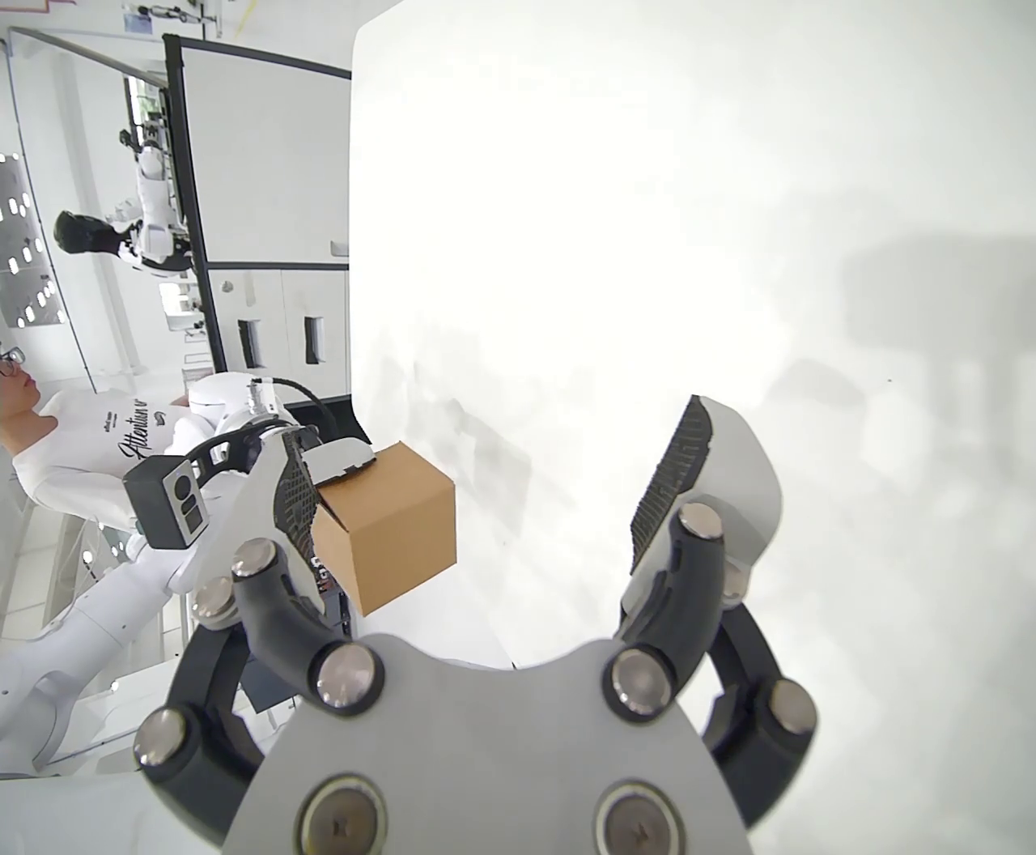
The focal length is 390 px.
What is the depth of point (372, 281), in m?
0.542
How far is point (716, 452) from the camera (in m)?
0.084
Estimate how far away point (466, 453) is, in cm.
41.1
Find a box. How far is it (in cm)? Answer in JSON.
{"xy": [386, 526], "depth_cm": 25.0}
